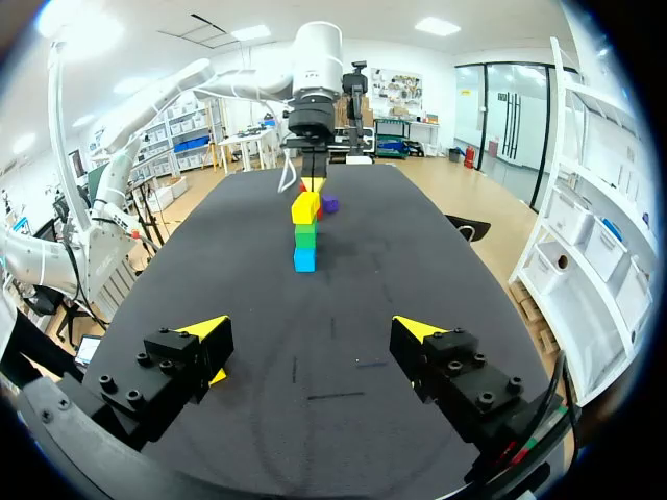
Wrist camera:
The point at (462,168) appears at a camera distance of 3.500 metres.
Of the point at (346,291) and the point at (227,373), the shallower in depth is the point at (227,373).
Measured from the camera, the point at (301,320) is 0.272 metres away.
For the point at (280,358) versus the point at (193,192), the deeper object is the point at (193,192).
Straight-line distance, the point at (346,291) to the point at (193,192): 3.319 metres.
